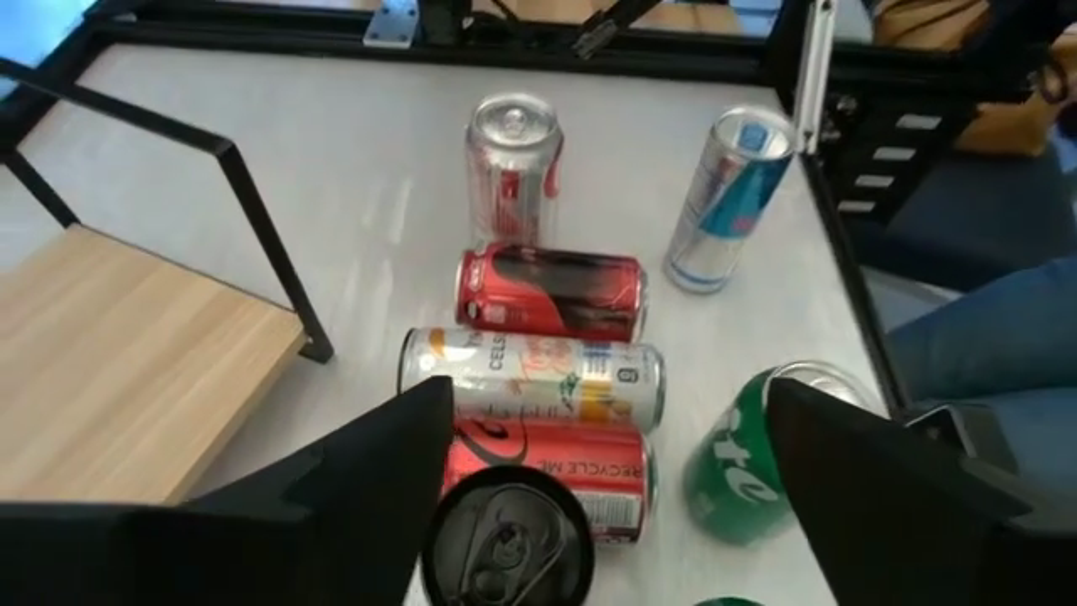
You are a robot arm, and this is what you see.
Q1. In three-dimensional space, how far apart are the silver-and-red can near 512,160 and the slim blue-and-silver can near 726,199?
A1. They're about 13.8 cm apart.

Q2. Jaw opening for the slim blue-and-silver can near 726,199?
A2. Somewhere near 4.9 cm.

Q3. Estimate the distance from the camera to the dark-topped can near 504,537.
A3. Depth: 17.3 cm.

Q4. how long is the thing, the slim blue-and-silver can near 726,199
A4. close to 13.9 cm

